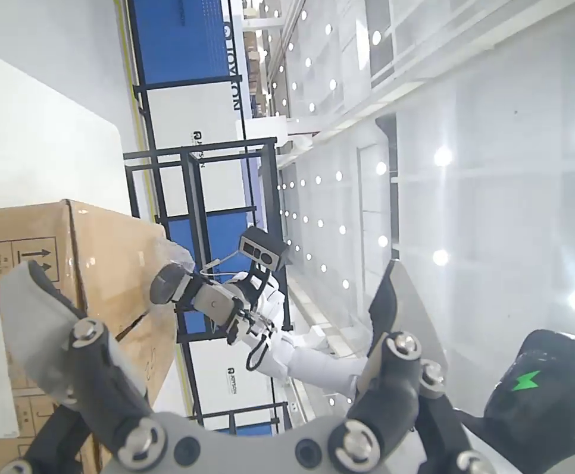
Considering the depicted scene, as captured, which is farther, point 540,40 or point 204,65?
point 540,40

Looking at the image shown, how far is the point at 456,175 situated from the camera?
4.787 m

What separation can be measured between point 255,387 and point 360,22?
5600 millimetres

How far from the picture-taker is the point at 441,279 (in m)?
5.150

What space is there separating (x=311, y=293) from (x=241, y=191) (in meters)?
4.264

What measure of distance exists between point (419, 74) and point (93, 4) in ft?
13.350

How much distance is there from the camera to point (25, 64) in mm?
1197

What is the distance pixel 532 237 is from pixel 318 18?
15.733ft

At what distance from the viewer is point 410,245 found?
5179 mm

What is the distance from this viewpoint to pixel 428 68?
4184mm

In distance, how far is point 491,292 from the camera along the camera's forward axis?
437.0cm

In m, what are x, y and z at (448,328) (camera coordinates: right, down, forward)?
(2.686, 1.532, 4.985)

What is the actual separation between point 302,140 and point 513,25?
11.482 ft

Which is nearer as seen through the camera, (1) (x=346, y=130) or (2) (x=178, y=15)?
(2) (x=178, y=15)

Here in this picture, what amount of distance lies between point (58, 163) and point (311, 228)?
6.488 metres

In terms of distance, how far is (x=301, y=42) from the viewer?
561.6cm

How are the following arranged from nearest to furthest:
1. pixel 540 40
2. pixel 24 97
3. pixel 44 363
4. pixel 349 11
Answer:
pixel 44 363 → pixel 24 97 → pixel 540 40 → pixel 349 11

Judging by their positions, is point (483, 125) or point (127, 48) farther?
point (483, 125)

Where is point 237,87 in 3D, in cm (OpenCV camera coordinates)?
(-52.6, -159.9, 304.1)

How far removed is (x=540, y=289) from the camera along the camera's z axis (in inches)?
146.05

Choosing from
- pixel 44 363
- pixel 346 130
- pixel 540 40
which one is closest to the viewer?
pixel 44 363

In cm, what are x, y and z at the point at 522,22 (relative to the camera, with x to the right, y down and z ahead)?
(295.8, -269.8, 374.6)

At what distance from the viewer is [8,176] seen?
30.9 cm
